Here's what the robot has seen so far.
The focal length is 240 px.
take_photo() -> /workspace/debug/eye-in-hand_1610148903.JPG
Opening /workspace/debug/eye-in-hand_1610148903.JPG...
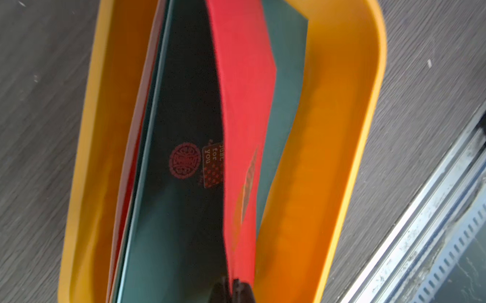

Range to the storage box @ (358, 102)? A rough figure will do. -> 169mm
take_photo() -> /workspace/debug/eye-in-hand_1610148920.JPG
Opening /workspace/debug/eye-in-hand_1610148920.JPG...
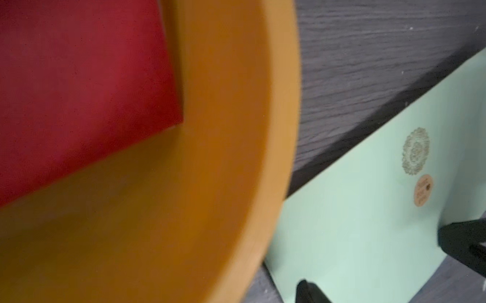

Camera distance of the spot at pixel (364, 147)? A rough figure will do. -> 132mm
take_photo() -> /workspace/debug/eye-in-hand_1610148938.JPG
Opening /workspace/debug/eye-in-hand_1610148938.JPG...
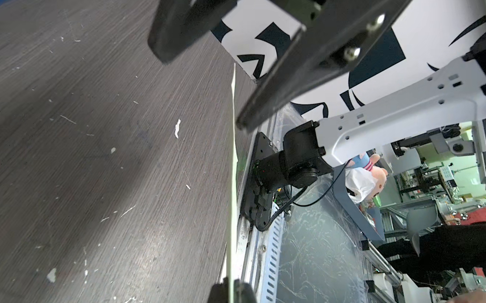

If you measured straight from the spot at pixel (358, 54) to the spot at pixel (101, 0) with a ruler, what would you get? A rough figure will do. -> 396mm
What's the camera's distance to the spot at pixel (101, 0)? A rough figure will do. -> 358mm
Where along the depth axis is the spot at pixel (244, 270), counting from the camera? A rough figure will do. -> 385mm
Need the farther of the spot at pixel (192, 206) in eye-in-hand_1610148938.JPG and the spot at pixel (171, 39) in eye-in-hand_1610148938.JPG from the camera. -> the spot at pixel (192, 206) in eye-in-hand_1610148938.JPG
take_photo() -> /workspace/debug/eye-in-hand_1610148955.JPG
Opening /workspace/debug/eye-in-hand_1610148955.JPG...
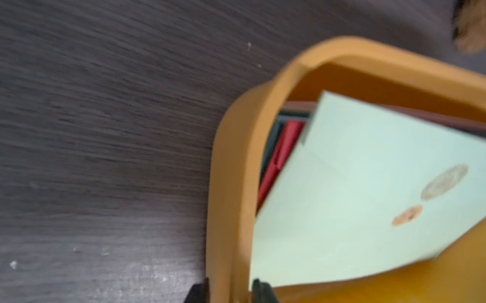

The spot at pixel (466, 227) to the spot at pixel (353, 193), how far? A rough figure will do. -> 152mm
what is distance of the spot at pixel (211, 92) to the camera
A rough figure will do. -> 137mm
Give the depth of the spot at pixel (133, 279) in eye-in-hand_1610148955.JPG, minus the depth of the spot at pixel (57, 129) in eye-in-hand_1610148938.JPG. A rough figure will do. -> -127mm
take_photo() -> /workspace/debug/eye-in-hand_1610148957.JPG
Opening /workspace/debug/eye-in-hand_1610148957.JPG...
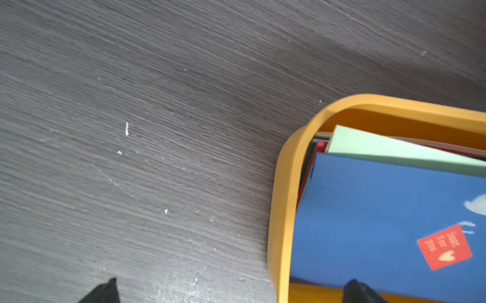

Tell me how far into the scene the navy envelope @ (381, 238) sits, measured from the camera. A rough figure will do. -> 170mm
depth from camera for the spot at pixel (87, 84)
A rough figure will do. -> 177mm
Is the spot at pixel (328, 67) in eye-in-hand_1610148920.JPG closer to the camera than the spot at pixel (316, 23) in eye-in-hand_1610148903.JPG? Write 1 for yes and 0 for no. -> 1
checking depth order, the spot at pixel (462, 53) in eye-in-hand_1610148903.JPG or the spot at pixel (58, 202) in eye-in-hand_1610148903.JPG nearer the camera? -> the spot at pixel (58, 202) in eye-in-hand_1610148903.JPG
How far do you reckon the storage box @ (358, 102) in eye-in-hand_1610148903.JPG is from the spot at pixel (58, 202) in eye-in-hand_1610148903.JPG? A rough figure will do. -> 219mm
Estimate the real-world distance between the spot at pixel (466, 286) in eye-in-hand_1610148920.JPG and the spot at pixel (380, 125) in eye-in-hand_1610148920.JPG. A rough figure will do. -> 148mm
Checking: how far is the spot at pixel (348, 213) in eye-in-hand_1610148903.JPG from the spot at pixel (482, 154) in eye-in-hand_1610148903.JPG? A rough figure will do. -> 204mm
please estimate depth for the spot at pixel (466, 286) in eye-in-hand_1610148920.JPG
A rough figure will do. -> 189mm
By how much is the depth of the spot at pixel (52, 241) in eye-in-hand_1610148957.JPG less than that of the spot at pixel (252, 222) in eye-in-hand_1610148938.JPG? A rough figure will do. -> 264mm
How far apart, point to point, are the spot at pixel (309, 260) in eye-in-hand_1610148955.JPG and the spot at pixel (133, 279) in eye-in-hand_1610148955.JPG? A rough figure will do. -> 98mm
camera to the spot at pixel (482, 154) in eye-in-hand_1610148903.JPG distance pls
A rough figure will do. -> 328mm
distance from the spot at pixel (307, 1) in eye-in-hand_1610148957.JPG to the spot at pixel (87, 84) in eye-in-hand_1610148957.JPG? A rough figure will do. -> 190mm
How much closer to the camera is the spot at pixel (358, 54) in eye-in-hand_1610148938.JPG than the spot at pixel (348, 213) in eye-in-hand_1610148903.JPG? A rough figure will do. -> 145mm
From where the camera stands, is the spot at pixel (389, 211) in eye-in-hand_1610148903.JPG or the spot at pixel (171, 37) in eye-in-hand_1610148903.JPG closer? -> the spot at pixel (171, 37) in eye-in-hand_1610148903.JPG
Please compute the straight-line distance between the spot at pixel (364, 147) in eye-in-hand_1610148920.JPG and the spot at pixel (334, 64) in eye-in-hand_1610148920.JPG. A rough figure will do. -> 43mm
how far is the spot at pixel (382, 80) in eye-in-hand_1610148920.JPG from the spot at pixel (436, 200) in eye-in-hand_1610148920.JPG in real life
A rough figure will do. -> 84mm
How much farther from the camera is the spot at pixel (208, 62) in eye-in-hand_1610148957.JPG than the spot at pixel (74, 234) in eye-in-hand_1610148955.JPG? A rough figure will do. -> 88mm
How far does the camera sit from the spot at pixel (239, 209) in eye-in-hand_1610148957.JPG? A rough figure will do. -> 201mm
